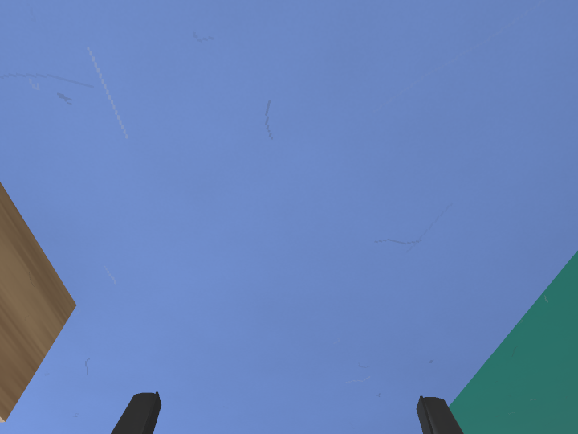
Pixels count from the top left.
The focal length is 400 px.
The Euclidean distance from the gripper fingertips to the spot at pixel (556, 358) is 11.9 centimeters.
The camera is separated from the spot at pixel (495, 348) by 16.1 centimeters.
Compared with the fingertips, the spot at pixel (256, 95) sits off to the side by 0.9 centimeters to the left.
